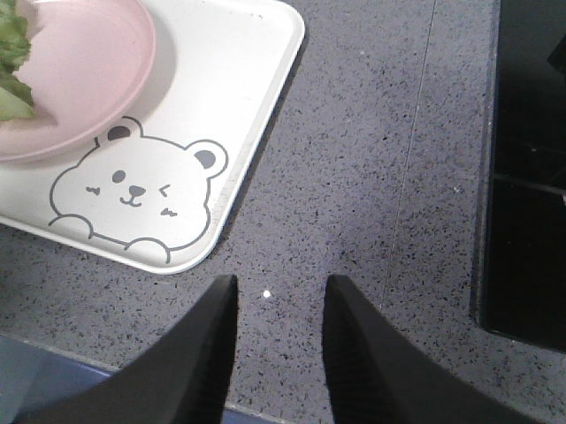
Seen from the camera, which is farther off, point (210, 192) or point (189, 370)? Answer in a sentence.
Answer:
In terms of distance to the camera, between point (210, 192) and point (189, 370) the larger belongs to point (210, 192).
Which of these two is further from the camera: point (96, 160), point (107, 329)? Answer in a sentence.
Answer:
Of point (96, 160) and point (107, 329), the one with the larger depth is point (96, 160).
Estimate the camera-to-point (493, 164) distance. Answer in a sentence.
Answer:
The distance from the camera to point (493, 164) is 31.8 cm.
